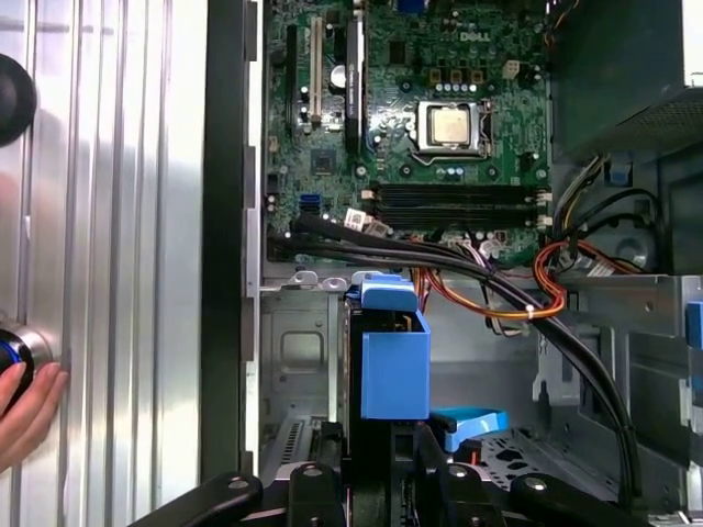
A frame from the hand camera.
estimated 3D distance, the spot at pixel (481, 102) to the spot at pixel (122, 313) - 14.3 inches.
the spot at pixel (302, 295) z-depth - 14.8 inches.
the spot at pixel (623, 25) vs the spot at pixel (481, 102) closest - The spot at pixel (623, 25).
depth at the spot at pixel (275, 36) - 14.6 inches.
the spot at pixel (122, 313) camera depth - 14.9 inches.
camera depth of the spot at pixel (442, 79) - 14.8 inches.
